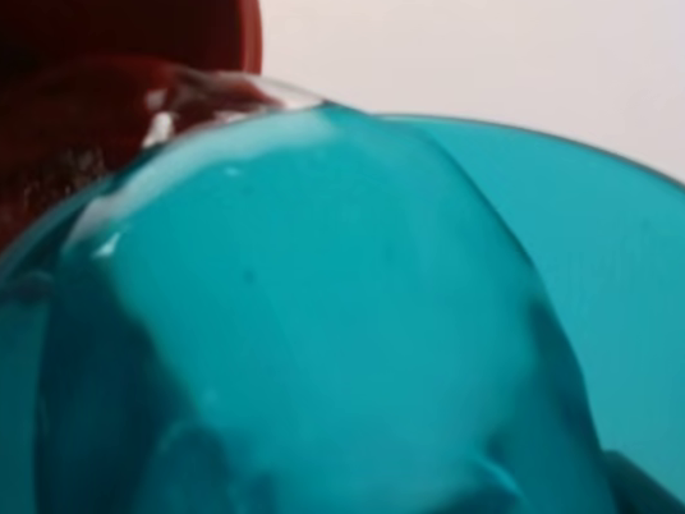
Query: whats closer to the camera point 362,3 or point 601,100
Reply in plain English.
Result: Of the two, point 362,3 and point 601,100, the one nearest the camera is point 362,3.
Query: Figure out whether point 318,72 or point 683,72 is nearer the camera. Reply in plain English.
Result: Between point 683,72 and point 318,72, the one more in the foreground is point 318,72.
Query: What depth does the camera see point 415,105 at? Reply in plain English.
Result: The depth of point 415,105 is 24.9cm.
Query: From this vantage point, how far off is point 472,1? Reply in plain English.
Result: From the lens, point 472,1 is about 26.3cm away.
